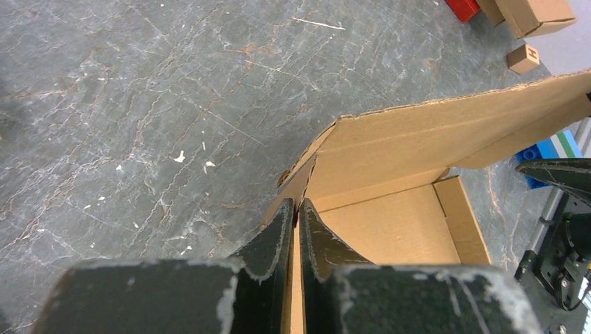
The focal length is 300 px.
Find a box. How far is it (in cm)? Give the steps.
Location: (524, 57)
Edges: (517, 48), (528, 70)
Apparent size = √((528 − 517)² + (70 − 48)²) = 25 px
True size ≈ 4.0 cm
Depth = focal length × true size ÷ apparent size = 300 × 4.0 ÷ 25 = 48.0 cm
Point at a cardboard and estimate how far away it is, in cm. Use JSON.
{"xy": [536, 17], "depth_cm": 39.4}
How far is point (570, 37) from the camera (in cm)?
51.4
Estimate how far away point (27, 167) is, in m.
0.214
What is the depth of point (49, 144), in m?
0.223
